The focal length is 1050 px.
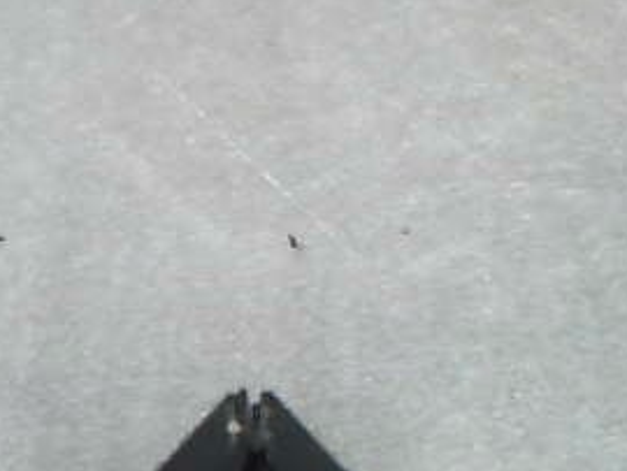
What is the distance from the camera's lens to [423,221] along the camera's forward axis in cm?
26.4

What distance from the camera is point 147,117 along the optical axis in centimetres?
28.7

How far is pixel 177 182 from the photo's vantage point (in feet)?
0.882

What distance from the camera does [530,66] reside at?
0.316m

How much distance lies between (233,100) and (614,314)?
0.384 ft

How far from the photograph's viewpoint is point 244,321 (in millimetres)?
237

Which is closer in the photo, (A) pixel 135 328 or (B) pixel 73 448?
(B) pixel 73 448

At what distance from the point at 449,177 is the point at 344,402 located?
79 mm

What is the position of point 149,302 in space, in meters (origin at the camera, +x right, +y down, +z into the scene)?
(-0.037, 0.015, 0.239)

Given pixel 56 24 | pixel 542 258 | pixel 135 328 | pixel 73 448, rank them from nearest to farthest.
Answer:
pixel 73 448 < pixel 135 328 < pixel 542 258 < pixel 56 24

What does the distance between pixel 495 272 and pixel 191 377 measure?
3.07 inches

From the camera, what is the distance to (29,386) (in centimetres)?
22.0

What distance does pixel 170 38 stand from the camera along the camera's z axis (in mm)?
314

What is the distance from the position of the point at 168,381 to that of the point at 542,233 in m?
0.101

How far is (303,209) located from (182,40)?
8.1cm

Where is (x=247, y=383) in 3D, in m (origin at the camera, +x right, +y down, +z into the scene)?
(-0.014, 0.032, 0.225)

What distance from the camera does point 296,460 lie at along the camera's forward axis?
0.109 meters

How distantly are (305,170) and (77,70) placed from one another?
0.251 feet

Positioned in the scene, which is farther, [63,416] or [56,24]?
[56,24]

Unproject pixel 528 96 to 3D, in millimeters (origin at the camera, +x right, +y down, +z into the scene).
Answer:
(61, -40, 304)

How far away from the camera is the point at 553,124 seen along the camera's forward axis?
11.66 inches

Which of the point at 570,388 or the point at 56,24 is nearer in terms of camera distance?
the point at 570,388

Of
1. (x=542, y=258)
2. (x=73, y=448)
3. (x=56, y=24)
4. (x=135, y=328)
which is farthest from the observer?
(x=56, y=24)
